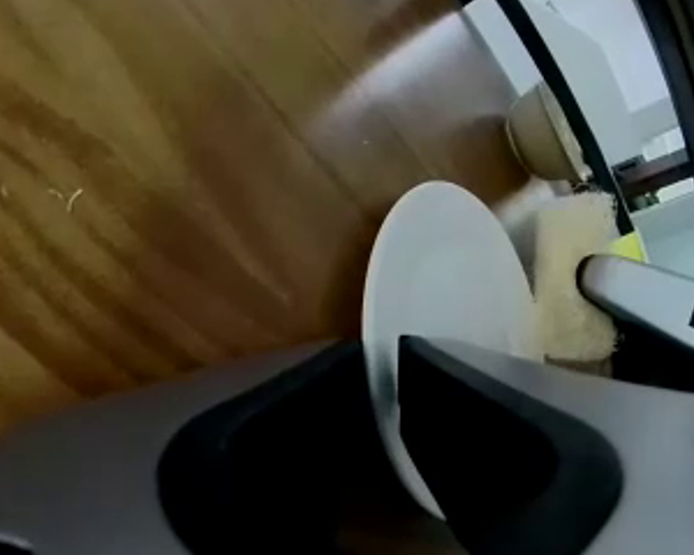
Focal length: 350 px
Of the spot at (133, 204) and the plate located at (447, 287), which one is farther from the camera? plate located at (447, 287)
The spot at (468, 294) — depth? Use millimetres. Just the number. 159
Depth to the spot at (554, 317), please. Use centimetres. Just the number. 16.9
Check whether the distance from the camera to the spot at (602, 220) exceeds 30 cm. No
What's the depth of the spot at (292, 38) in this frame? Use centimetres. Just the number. 12.0
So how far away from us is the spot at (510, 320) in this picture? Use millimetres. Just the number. 168
